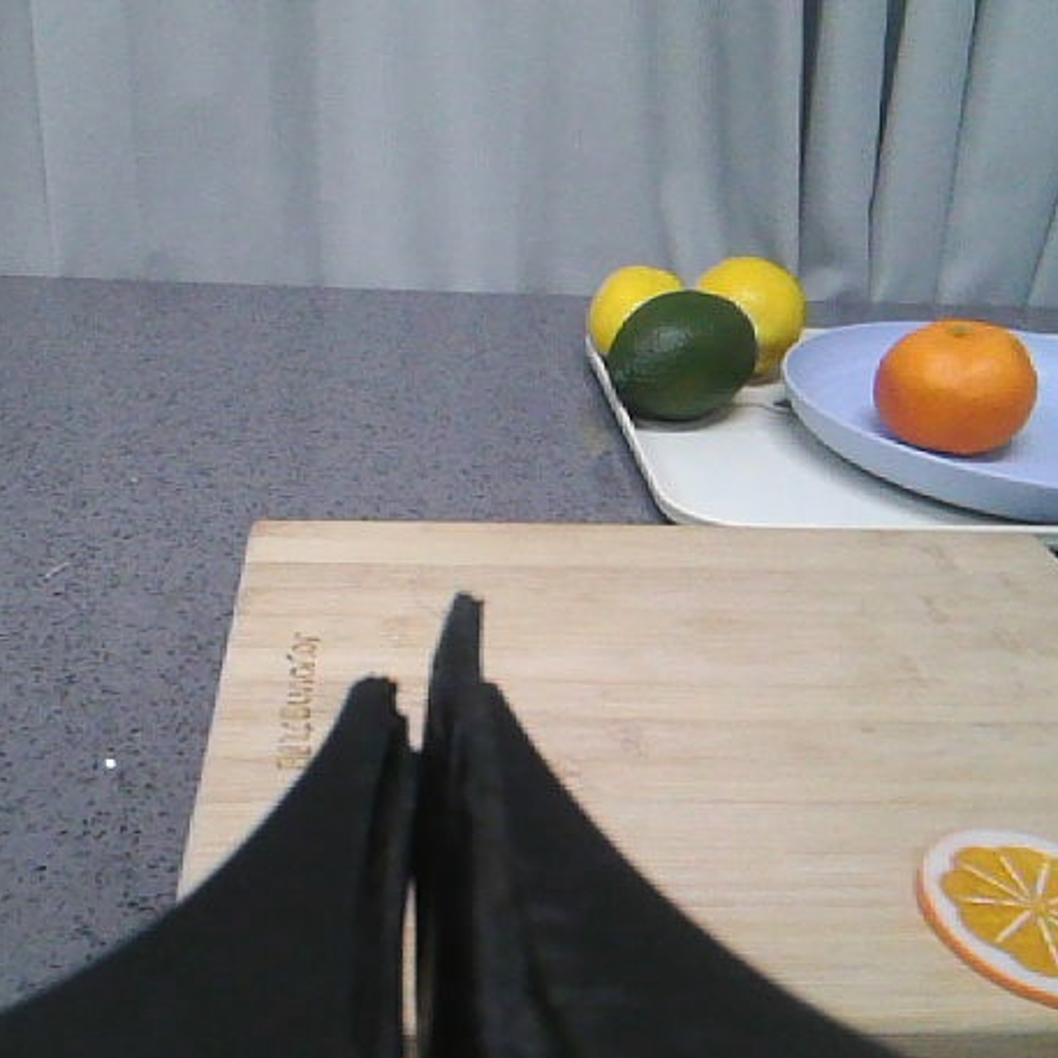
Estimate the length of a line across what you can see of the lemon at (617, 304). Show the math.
Real size ≈ 5.3 cm
Opposite edges: (589, 330), (659, 269)
Size in pixels = √((659 − 589)² + (330 − 269)²) = 93 px
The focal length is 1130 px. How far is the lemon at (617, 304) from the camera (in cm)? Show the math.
Depth = focal length × real size / size in pixels = 1130 × 5.3 / 93 = 64.4 cm
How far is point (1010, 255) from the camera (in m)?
0.820
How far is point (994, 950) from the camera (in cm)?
28.0
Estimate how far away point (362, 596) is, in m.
0.414
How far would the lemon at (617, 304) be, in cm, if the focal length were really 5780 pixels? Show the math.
Depth = focal length × real size / size in pixels = 5780 × 5.3 / 93 = 329.4 cm
